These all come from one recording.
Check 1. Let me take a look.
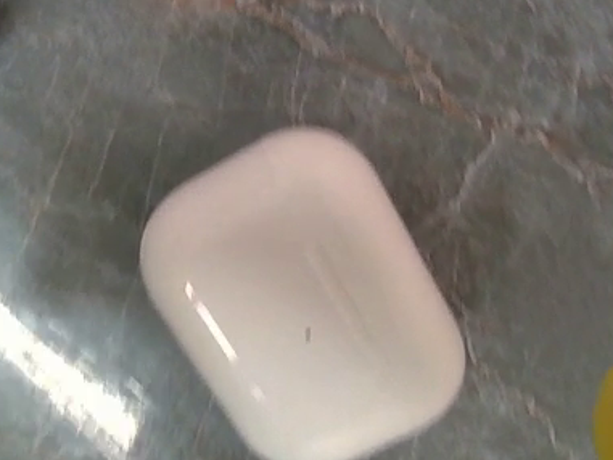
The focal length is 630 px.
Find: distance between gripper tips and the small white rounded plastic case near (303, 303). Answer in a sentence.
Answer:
The small white rounded plastic case near (303, 303) is located 1.6 cm from the end effector's fingertips.
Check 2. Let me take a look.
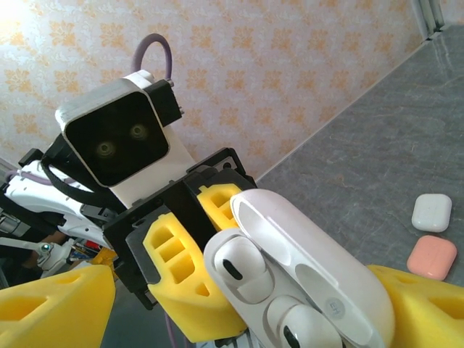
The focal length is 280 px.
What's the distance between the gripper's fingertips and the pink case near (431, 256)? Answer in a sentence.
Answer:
From the fingertips, the distance to the pink case near (431, 256) comes to 37.8 cm.
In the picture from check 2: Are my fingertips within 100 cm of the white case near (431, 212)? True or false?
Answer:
true
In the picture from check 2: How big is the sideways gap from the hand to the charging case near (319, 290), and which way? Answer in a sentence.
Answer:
Seen from the wrist camera, the charging case near (319, 290) is offset from the fingertips by 2.3 cm to the right.
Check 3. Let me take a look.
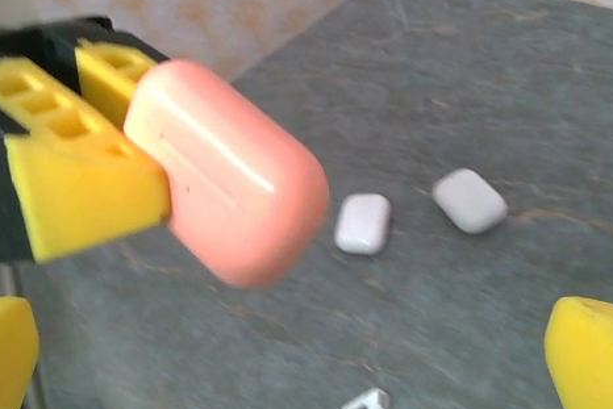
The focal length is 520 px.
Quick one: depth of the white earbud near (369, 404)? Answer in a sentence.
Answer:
The distance between the lens and the white earbud near (369, 404) is 35.8 cm.
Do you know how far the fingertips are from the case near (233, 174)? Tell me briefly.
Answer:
Distance from the fingertips to the case near (233, 174): 3.8 cm.
